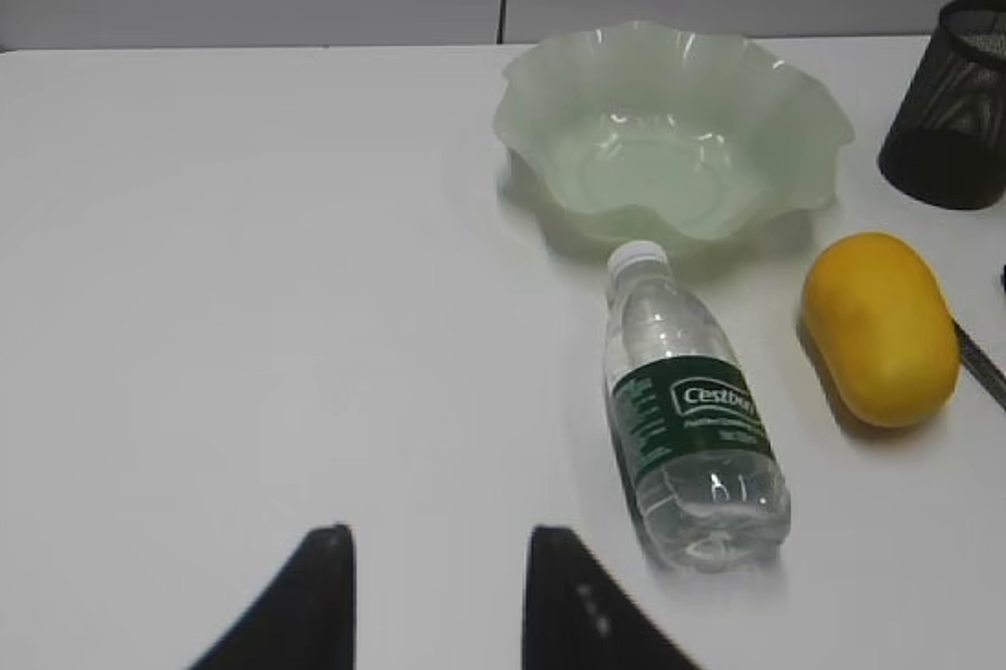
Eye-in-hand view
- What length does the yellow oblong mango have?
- 100 mm
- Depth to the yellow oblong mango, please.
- 427 mm
